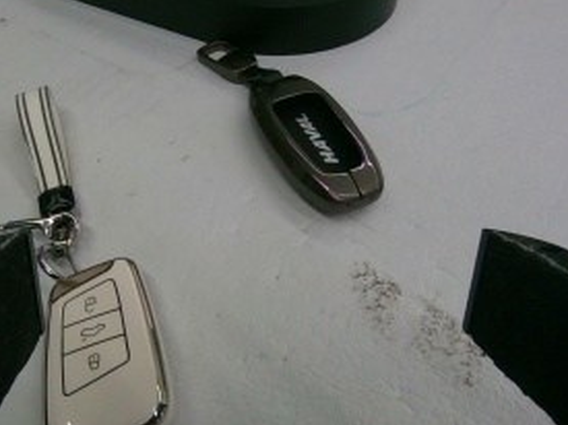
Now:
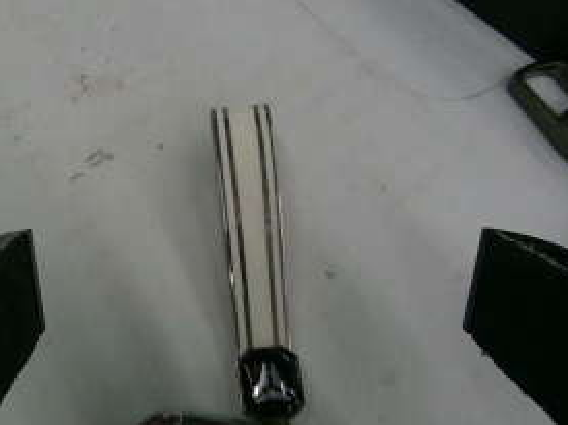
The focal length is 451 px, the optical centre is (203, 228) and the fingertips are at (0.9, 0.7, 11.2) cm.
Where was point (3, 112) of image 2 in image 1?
out of view
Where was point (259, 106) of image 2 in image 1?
[41, 88]
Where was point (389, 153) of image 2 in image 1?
[132, 102]
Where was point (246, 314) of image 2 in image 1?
[43, 180]
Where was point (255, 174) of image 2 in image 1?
[40, 119]
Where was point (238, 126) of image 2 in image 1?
[29, 99]
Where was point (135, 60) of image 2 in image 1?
out of view
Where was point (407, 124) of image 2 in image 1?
[142, 87]
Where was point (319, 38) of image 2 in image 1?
[93, 63]
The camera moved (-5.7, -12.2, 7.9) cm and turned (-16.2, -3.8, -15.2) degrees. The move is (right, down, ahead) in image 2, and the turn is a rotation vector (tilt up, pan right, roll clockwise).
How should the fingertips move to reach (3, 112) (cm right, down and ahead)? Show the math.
In image 1: out of view, so can't triangulate
Depth: about 15.8 cm
Right of the camera = (x - centre x) * depth / focal length = (3 - 203) * 15.8 / 451 = -7.0 cm
Down from the camera = (y - centre y) * depth / focal length = (112 - 228) * 15.8 / 451 = -4.1 cm
Offset = (right, down, depth) - fingertips = (-7.0, -4.1, 15.8) - (0.9, 0.7, 11.2) = (-7.9, -4.8, 4.6) cm
If I closed now, would that point be between the fingertips? no
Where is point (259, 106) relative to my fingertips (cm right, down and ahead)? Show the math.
In image 1: (41, 88)
Lens distortion: small
Without the rotation = (41, 88) rotated by (16.2, 3.8, 15.2) degrees = (117, -105)
Parallax in y = -105 - 106 = -211 px
Pixels from centre = -105 - 228 = -333 px
Depth = (focal length * move down - pixels from centre * move ahead) / parallax = (451 * (-12.2) - (-333) * 7.9) / (-211) = (-5502.2 - (-2630.7)) / (-211) = -2871.5 / (-211) = 13.6 cm
Right of the camera = (x - centre x) * depth / focal length = (259 - 203) * 13.6 / 451 = 1.7 cm
Down from the camera = (y - centre y) * depth / focal length = (106 - 228) * 13.6 / 451 = -3.7 cm
Offset = (right, down, depth) - fingertips = (1.7, -3.7, 13.6) - (0.9, 0.7, 11.2) = (0.8, -4.4, 2.4) cm
If I closed now, would that point be between the fingertips? no
